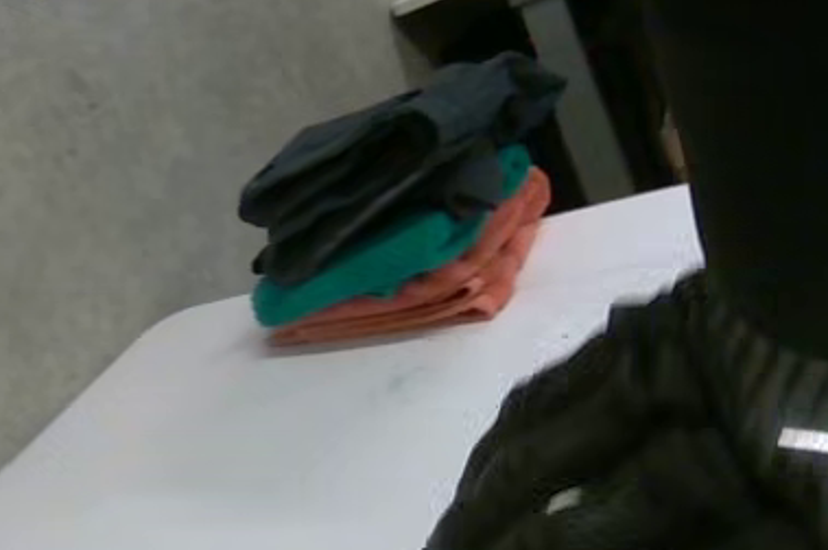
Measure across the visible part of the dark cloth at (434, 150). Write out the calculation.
Actual size ~ 25.8 cm
Endpoints: (252, 224), (554, 102)
Size in pixels = sqrt((554 - 252)**2 + (224 - 102)**2) = 326 px
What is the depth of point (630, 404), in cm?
20.0
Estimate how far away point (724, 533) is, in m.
0.173
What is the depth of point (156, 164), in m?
1.037
